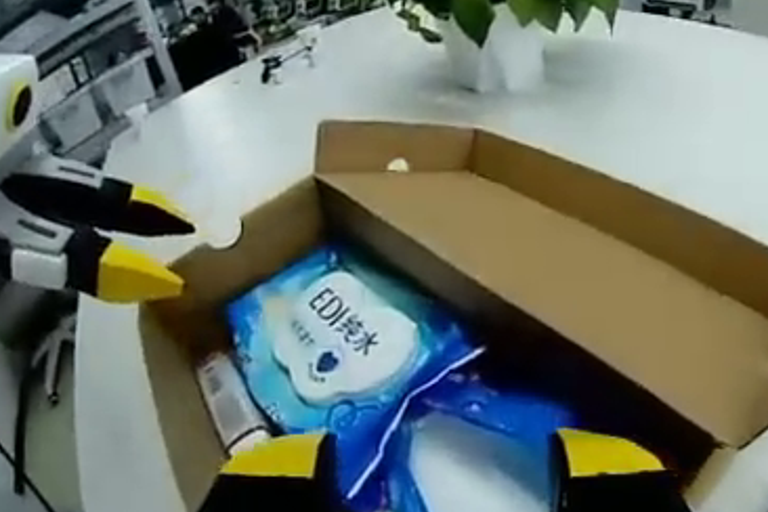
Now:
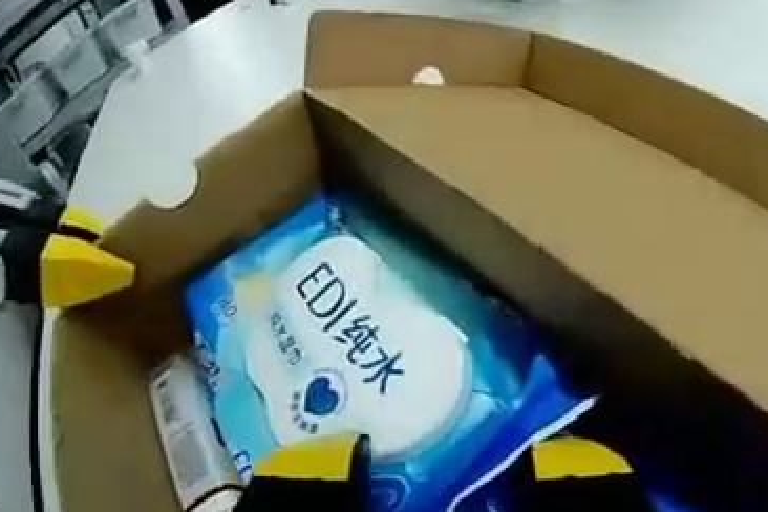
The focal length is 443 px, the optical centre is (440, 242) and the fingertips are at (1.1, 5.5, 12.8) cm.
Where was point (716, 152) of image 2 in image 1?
[607, 214]
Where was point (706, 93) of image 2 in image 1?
[601, 173]
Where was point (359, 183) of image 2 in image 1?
[351, 238]
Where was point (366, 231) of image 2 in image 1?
[356, 269]
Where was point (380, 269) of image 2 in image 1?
[366, 291]
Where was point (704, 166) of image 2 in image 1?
[596, 224]
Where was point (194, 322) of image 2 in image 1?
[233, 327]
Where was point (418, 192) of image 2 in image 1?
[392, 244]
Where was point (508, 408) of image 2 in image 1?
[436, 355]
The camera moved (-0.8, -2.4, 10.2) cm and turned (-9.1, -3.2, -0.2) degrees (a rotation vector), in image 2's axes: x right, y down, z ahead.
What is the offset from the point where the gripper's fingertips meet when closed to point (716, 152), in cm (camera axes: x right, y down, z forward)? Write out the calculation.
In image 1: (607, 214)
Lens distortion: too large to triangulate
Depth by eye ~ 18.4 cm
Right of the camera ~ 13.6 cm
Down from the camera ~ -4.4 cm
From the fingertips = (right, down, depth) - fingertips = (13.6, -4.4, 18.4) - (1.1, 5.5, 12.8) = (12.5, -9.9, 5.6) cm
Would the fingertips close on that exact spot? no
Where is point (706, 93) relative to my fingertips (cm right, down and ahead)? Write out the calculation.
In image 1: (601, 173)
Lens distortion: too large to triangulate
Depth by eye ~ 18.2 cm
Right of the camera ~ 13.2 cm
Down from the camera ~ -7.4 cm
From the fingertips = (right, down, depth) - fingertips = (13.2, -7.4, 18.2) - (1.1, 5.5, 12.8) = (12.1, -12.9, 5.4) cm
Would the fingertips close on that exact spot? no
